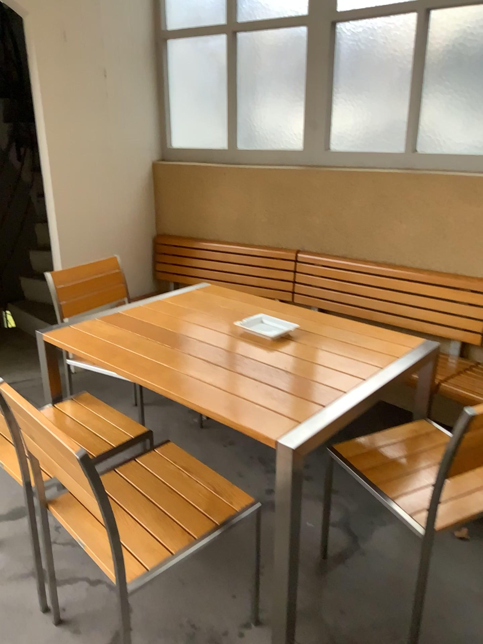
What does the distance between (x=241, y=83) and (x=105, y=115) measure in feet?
2.72

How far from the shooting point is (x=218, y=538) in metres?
1.97

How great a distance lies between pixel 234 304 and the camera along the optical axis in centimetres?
230

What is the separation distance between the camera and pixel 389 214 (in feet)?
9.05

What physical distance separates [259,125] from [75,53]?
3.59 ft

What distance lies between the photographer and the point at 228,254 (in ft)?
11.0

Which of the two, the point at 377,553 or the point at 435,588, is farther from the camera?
the point at 377,553

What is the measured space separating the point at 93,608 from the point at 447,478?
3.89 feet

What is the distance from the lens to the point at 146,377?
1.65m

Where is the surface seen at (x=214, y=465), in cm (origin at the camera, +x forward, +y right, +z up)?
(239, -12, -67)

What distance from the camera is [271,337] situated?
1.93m

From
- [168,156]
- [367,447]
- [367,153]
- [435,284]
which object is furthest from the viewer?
[168,156]

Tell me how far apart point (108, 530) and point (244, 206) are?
7.66 feet

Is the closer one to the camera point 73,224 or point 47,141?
point 47,141

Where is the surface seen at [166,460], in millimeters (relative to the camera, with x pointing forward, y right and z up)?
(1697, -236, -462)

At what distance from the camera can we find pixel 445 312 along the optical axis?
2.59m

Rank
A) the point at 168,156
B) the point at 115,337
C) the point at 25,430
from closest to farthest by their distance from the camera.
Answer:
the point at 25,430 < the point at 115,337 < the point at 168,156

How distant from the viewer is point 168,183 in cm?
349

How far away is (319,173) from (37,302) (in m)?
2.44

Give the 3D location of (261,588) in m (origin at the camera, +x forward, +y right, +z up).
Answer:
(1.75, 0.07, -0.90)

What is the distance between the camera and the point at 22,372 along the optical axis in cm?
332

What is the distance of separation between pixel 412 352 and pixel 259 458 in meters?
0.95

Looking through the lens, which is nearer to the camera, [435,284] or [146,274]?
[435,284]
